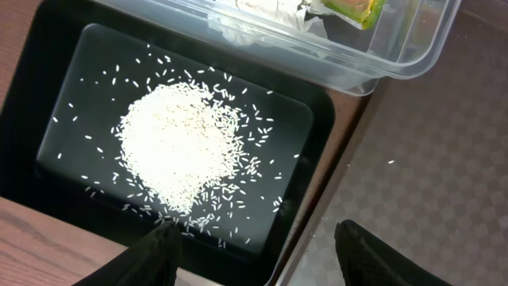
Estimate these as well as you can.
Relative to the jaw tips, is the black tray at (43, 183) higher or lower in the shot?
In the shot, the black tray at (43, 183) appears higher than the jaw tips.
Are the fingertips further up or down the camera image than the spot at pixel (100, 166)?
The fingertips are further down in the camera image.
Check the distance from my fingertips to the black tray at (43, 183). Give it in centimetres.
I'd put it at 27.3 cm.
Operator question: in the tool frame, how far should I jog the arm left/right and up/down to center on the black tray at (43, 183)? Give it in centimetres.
The gripper should go 21.7 cm left and 8.0 cm down.
